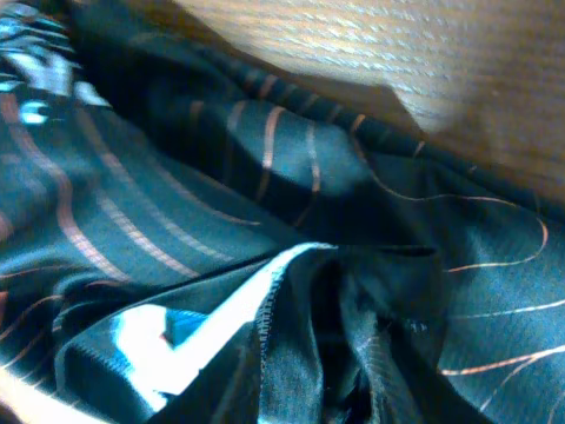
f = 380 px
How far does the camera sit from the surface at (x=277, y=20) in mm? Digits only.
121

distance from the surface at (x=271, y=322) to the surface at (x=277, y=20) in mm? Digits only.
92

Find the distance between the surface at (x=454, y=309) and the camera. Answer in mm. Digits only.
107

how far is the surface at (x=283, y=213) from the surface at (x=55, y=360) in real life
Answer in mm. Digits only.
103

